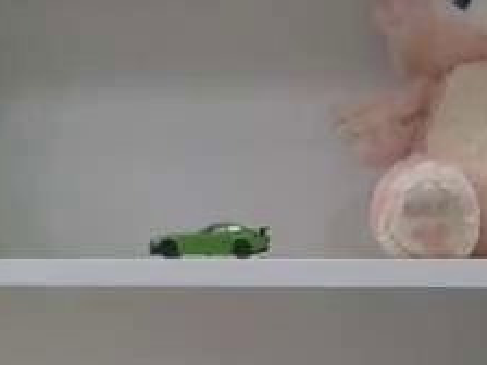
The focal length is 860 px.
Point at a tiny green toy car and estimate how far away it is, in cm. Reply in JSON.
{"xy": [218, 240], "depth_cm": 57.7}
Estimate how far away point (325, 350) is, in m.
0.788
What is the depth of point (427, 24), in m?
0.658
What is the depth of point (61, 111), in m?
0.820
